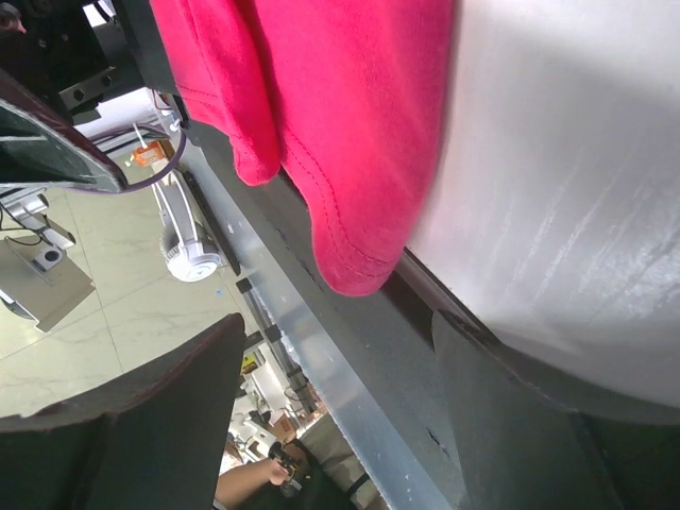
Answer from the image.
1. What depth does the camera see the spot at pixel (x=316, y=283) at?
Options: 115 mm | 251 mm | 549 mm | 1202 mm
251 mm
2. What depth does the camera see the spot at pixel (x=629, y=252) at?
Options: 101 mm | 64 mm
64 mm
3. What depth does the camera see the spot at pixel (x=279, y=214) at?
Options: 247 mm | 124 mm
247 mm
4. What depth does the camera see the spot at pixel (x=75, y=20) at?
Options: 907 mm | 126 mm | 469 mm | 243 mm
243 mm
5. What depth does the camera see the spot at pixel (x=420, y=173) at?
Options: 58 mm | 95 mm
95 mm
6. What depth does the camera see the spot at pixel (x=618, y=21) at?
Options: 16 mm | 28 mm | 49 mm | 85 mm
49 mm
